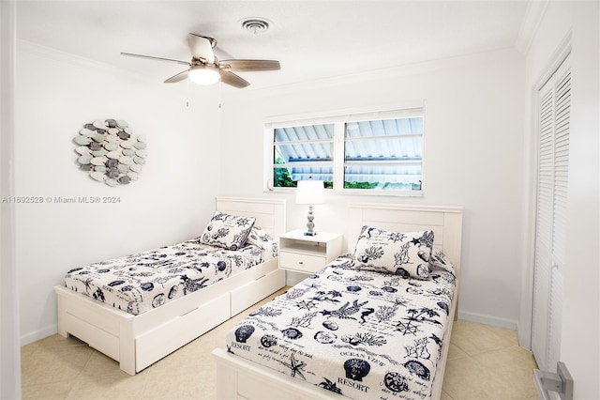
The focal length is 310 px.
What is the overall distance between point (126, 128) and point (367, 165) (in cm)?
257

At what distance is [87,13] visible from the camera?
2.15 metres

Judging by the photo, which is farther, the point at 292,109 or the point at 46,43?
the point at 292,109

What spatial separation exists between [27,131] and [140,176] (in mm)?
1019

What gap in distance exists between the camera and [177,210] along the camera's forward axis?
12.6 ft

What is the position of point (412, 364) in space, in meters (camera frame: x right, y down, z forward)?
(0.49, 0.72, 1.38)

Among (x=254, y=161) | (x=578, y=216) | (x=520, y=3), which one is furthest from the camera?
(x=254, y=161)

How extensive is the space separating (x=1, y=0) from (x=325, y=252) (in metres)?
3.11

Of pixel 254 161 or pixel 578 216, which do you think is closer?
pixel 578 216

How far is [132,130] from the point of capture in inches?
130

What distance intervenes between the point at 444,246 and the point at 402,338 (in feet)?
5.45

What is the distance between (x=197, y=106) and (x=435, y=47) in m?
2.85

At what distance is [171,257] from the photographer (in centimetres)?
304

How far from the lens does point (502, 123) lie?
2764mm

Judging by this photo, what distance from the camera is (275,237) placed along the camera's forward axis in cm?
391

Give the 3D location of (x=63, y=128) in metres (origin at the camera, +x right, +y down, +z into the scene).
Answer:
(-2.08, -0.63, 2.76)

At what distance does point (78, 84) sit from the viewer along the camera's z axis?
2.85m

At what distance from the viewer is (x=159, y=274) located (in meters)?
2.53

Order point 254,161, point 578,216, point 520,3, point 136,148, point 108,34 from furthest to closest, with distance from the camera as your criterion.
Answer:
point 254,161, point 136,148, point 108,34, point 520,3, point 578,216

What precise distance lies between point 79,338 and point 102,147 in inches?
66.9

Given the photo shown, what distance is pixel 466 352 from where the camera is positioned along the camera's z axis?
2.44 m

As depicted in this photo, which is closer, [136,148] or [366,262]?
[366,262]

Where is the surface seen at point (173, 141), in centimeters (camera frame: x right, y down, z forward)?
(-151, -70, 376)
